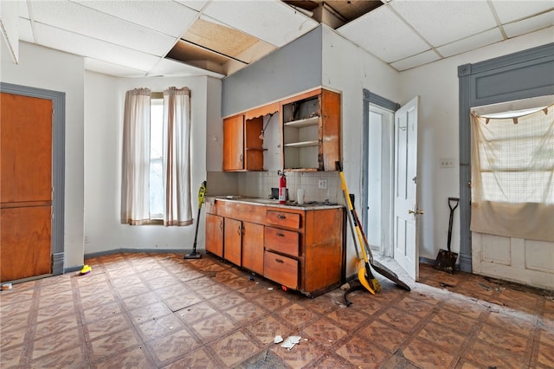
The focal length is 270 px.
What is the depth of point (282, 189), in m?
3.130
